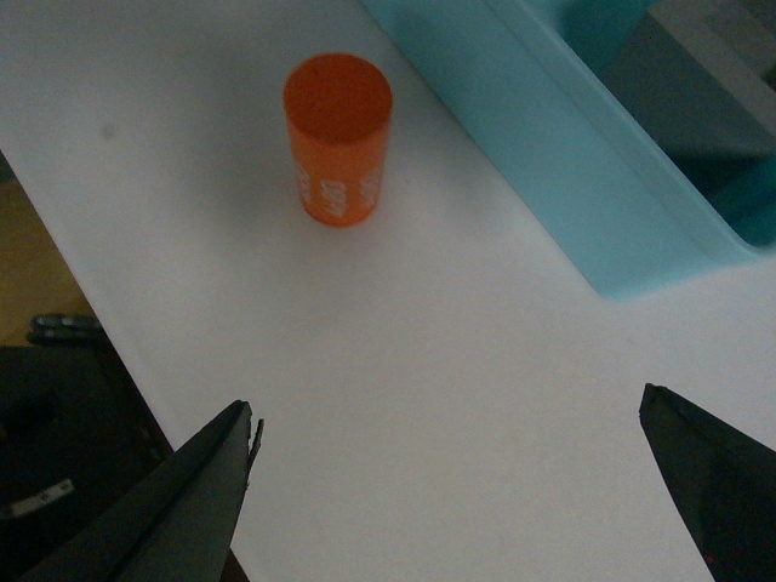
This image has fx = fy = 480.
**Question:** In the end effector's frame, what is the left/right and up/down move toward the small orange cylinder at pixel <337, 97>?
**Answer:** 3.0 centimeters left, 4.1 centimeters up

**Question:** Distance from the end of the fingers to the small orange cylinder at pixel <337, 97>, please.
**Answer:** 15.3 centimeters

